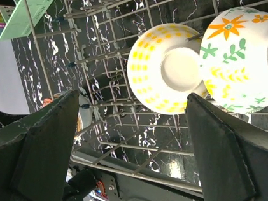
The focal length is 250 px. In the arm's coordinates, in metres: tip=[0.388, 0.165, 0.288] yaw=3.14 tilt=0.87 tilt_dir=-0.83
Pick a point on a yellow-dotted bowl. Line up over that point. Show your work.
Yellow-dotted bowl: at (165, 69)
Where the gripper would land: (215, 55)
Offset right in the image ≈ -0.055 m
Offset up in the image ≈ -0.024 m
Image right, in the arm's axes = (cos(yaw), sin(yaw)) = (cos(3.14), sin(3.14)) = (-1.000, 0.002)
Image up, in the arm's axes = (-sin(yaw), cos(yaw)) = (-0.002, -1.000)
Move = offset right · image right + offset up · image up = -0.055 · (-1.000, 0.002) + (-0.024) · (-0.002, -1.000) = (0.055, 0.024) m
Goal = tip + move = (0.388, 0.165) + (0.055, 0.024) = (0.443, 0.189) m
Distance to move = √(0.055² + 0.024²) = 0.060 m
Already lined up (within 0.02 m)? 0.060 ≥ 0.02, so no
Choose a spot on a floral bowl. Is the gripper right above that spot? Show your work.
Floral bowl: at (255, 59)
Where the gripper would land: (215, 55)
Offset right in the image ≈ 0.037 m
Offset up in the image ≈ 0.002 m
Image right, in the arm's axes = (cos(yaw), sin(yaw)) = (cos(3.14), sin(3.14)) = (-1.000, 0.002)
Image up, in the arm's axes = (-sin(yaw), cos(yaw)) = (-0.002, -1.000)
Move = offset right · image right + offset up · image up = 0.037 · (-1.000, 0.002) + 0.002 · (-0.002, -1.000) = (-0.037, -0.002) m
Goal = tip + move = (0.388, 0.165) + (-0.037, -0.002) = (0.351, 0.163) m
Distance to move = √((-0.037)² + (-0.002)²) = 0.037 m
Lined up (within 0.02 m)? 0.037 ≥ 0.02, so no
